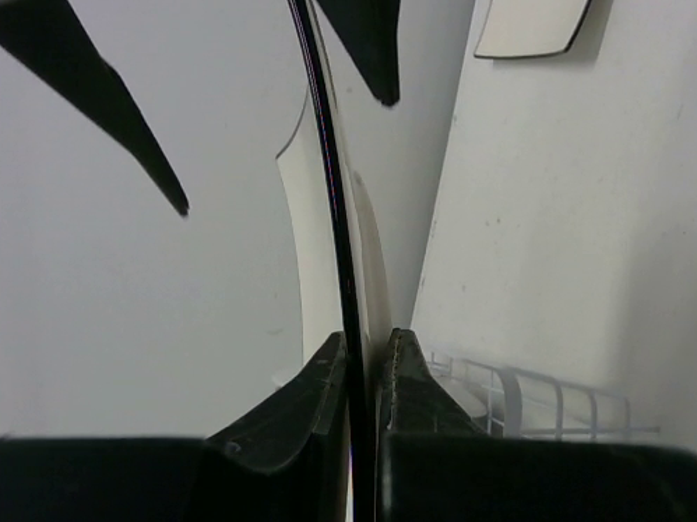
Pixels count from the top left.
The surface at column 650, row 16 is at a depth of 37.2cm.
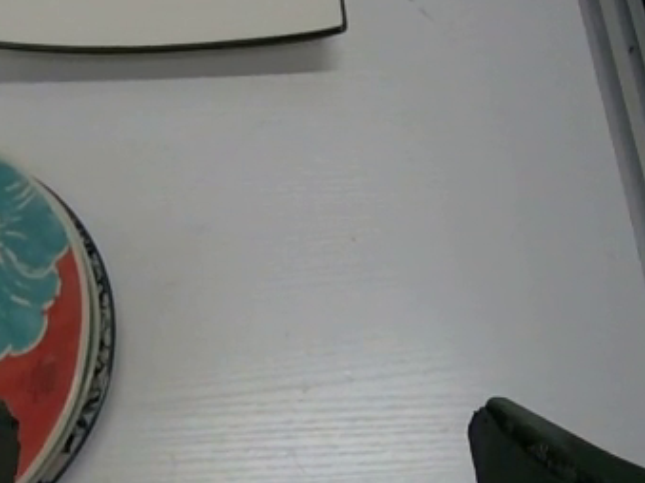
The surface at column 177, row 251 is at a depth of 40.3cm.
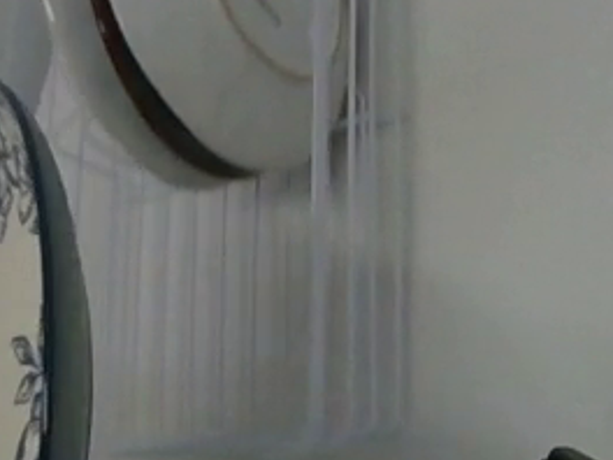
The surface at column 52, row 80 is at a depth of 85.9cm.
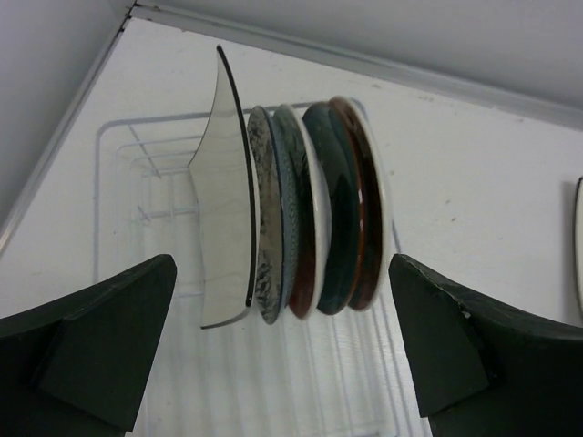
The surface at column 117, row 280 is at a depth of 11.0cm.
